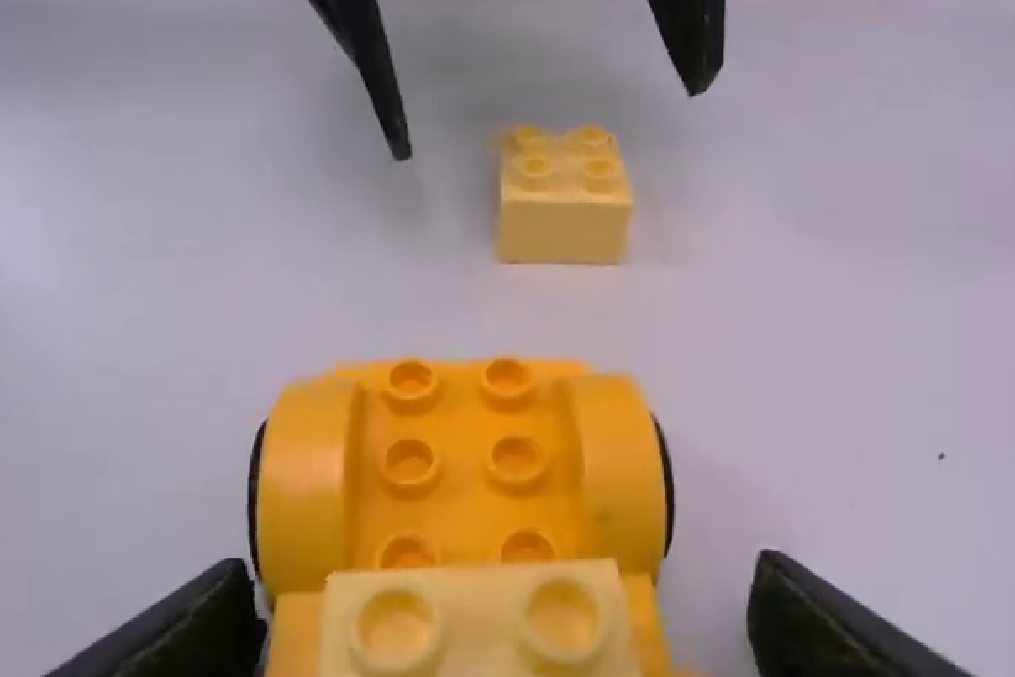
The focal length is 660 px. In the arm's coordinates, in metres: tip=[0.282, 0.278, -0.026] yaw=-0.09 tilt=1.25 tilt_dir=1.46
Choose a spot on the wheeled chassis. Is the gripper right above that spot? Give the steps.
Wheeled chassis: at (462, 446)
Going straight down, the gripper lands at: (504, 592)
Error right in the image ~ -0.007 m
Error up in the image ~ 0.018 m
Image right, in the arm's axes = (cos(yaw), sin(yaw)) = (cos(-0.09), sin(-0.09)) = (0.996, -0.090)
Image up, in the arm's axes = (-sin(yaw), cos(yaw)) = (0.090, 0.996)
Move = error right * image right + error up * image up = -0.007 * (0.996, -0.090) + 0.018 * (0.090, 0.996) = (-0.005, 0.019) m
Goal = tip + move = (0.282, 0.278) + (-0.005, 0.019) = (0.277, 0.297) m
Length of the move = sqrt((-0.005)**2 + 0.019**2) = 0.01965 m
Lined up (within 0.02 m)? 0.01965 < 0.02, so yes
